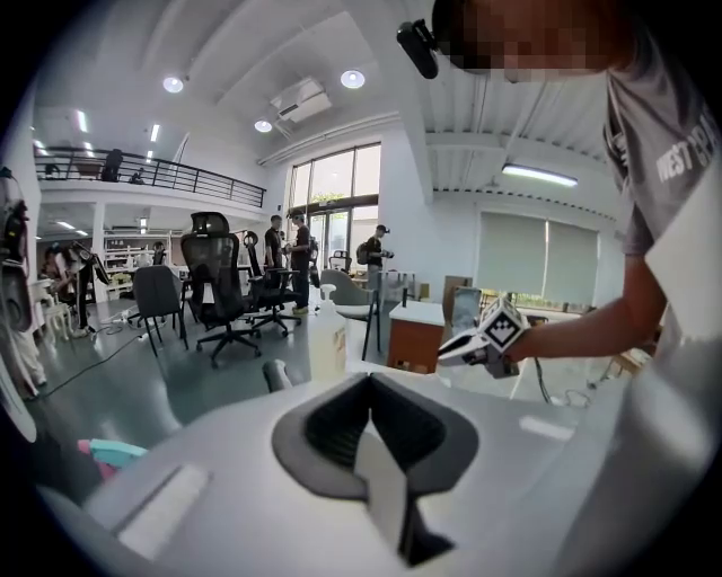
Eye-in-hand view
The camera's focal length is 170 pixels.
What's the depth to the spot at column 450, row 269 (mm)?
About 3680 millimetres.
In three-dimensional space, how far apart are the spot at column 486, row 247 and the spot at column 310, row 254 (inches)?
About 147.2 inches.
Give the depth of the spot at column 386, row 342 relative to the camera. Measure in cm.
About 190.0 centimetres.
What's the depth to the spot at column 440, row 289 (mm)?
About 3811 millimetres.
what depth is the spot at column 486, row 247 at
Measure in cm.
About 337.5 centimetres.
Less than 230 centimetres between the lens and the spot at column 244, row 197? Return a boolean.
False
